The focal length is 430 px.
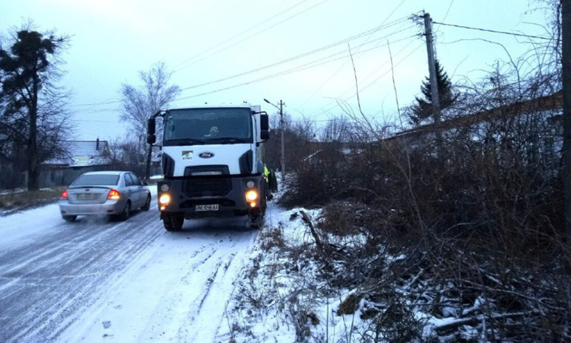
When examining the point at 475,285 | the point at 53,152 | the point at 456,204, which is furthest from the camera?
the point at 53,152

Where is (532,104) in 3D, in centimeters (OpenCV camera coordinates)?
(332, -90, 578)

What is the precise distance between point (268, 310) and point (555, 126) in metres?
4.39

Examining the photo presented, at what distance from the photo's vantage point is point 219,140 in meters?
9.71

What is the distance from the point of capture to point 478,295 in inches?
155

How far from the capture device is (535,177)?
211 inches

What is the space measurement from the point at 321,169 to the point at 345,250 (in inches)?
290

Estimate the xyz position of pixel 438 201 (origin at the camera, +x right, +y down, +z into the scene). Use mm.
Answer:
(2126, 418, 5969)

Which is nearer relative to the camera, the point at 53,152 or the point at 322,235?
the point at 322,235

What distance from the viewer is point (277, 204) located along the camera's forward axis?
16.0 metres

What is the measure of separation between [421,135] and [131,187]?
946cm

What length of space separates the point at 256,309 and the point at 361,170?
22.2ft

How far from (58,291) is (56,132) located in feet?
88.2

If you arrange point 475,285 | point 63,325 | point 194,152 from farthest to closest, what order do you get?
point 194,152
point 63,325
point 475,285

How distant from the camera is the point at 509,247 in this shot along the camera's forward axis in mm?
4426

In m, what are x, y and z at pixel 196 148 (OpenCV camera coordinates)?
(-1.99, -0.52, 9.59)

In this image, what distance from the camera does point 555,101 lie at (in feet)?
18.4

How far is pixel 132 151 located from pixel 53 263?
51.7m

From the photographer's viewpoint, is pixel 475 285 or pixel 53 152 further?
pixel 53 152

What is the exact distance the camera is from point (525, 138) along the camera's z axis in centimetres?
580

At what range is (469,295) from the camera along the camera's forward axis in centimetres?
409

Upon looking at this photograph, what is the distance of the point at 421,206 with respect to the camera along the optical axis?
604 centimetres
